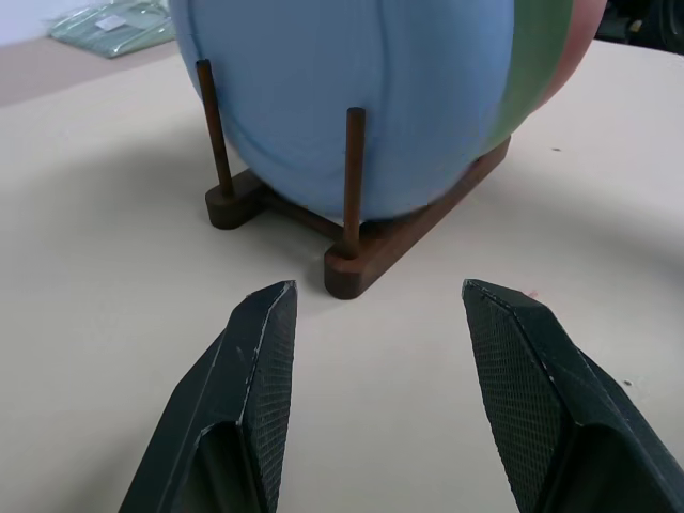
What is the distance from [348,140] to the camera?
17.1 cm

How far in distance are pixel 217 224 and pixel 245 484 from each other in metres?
0.205

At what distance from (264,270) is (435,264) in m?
0.094

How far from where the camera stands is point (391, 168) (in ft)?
0.604

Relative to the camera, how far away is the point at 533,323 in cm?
7.3

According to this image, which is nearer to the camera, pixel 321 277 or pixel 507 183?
pixel 321 277

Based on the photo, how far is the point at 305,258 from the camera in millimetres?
237

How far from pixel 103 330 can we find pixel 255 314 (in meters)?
0.147

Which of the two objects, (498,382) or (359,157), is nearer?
(498,382)

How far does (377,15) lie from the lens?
5.64 inches

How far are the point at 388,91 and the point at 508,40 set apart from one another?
1.88 inches

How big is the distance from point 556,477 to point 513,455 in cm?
1.3

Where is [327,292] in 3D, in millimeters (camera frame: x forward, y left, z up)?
(217, 7, -17)

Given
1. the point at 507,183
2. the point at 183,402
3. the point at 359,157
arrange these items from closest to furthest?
1. the point at 183,402
2. the point at 359,157
3. the point at 507,183

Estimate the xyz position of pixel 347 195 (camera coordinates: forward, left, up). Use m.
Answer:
(0.188, -0.003, 0.028)

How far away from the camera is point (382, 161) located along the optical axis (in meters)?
0.183

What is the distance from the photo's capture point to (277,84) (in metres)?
0.191

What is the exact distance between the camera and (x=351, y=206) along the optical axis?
191 mm

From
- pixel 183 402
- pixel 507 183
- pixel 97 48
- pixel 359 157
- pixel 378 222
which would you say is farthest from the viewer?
pixel 97 48

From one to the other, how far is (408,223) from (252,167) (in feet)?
0.309

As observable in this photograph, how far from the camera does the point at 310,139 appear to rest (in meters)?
0.197

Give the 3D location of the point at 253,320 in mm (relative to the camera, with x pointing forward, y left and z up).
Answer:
(76, 16, -11)

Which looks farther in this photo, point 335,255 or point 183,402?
point 335,255
